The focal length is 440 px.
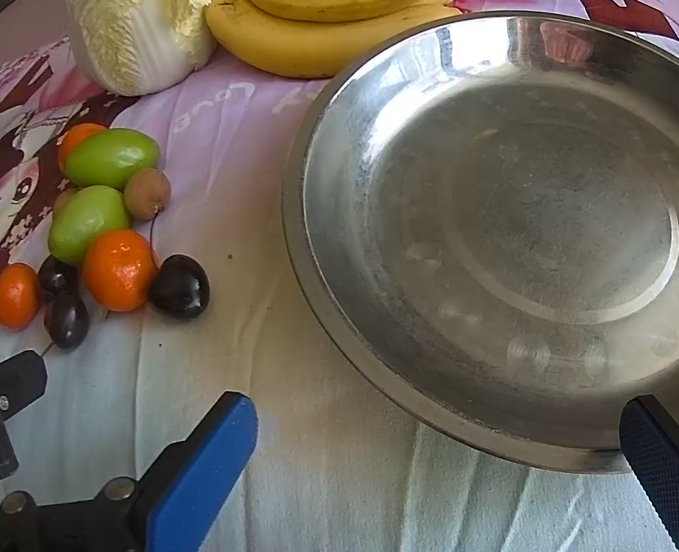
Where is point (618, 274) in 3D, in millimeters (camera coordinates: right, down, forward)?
(114, 0, 154)

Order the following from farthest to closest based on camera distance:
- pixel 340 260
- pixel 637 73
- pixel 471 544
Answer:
pixel 637 73 → pixel 340 260 → pixel 471 544

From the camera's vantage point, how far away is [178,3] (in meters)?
0.197

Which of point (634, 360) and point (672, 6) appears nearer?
point (634, 360)

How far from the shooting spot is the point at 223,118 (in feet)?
0.799

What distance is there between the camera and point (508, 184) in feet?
0.611

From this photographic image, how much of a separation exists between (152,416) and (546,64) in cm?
26.7

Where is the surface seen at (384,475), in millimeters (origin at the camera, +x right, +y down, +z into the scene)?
(13, 66, 135)

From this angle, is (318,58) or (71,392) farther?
(318,58)

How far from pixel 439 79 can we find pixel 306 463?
19.4cm

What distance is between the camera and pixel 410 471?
0.439ft

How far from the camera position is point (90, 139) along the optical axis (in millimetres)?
213

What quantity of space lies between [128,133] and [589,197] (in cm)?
24.6

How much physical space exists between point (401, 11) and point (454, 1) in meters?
0.080

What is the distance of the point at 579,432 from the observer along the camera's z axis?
0.378ft

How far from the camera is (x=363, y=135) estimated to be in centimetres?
19.8

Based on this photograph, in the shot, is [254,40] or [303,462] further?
[254,40]

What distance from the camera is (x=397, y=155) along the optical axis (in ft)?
0.664

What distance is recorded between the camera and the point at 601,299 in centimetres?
15.1

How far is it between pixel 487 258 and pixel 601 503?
105 millimetres

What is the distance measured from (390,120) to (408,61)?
0.035 m

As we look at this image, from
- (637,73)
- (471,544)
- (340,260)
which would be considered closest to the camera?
(471,544)

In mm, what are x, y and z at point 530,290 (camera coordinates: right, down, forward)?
(74, 6, 160)
